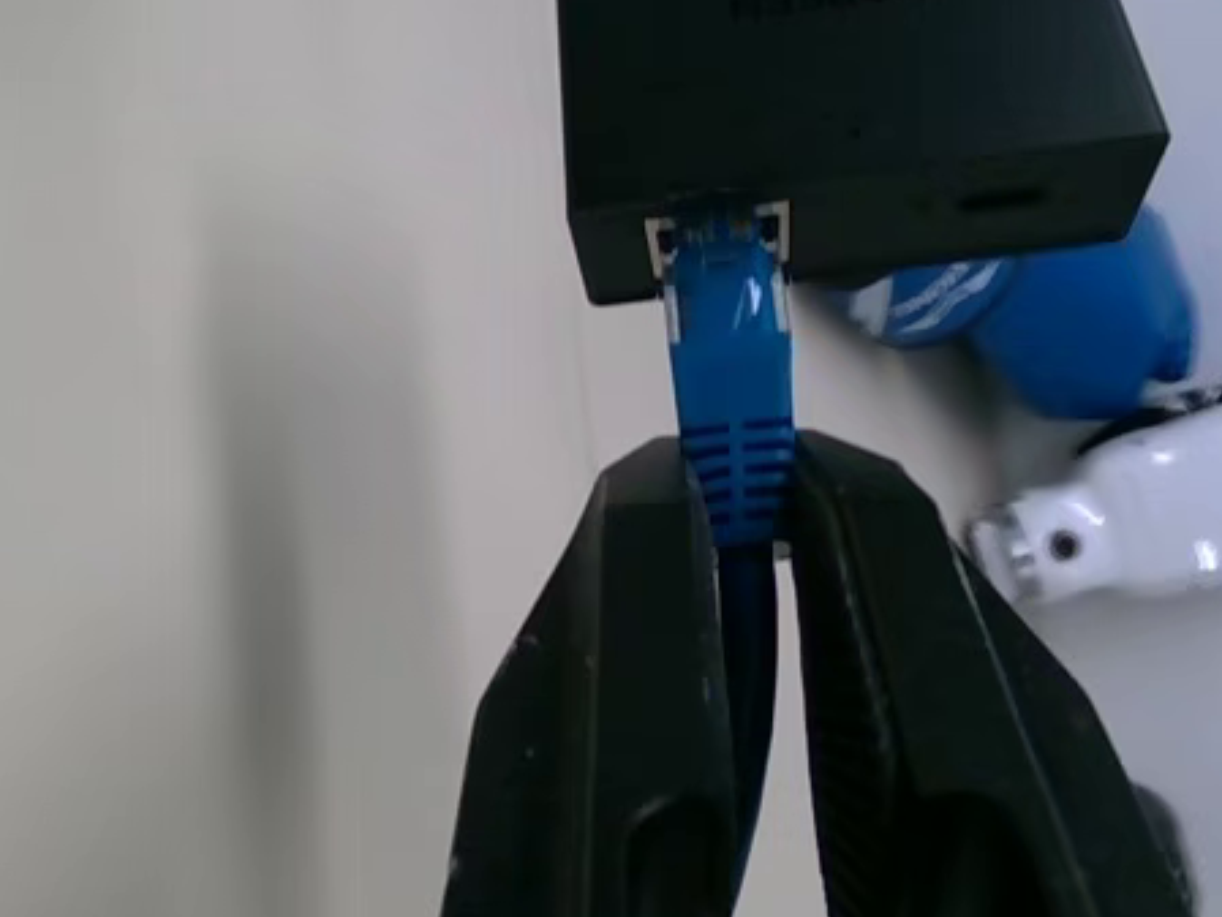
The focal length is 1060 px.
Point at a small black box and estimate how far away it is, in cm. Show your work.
Location: (874, 34)
Edges: (563, 107), (1125, 20)
Size in the image = √((1125 − 563)² + (107 − 20)²) = 569 px
True size ≈ 5.4 cm
Distance = focal length × true size / size in the image = 1060 × 5.4 / 569 = 10.1 cm
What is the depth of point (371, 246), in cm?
20.0
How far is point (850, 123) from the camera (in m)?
0.097
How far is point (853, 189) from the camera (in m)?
0.097
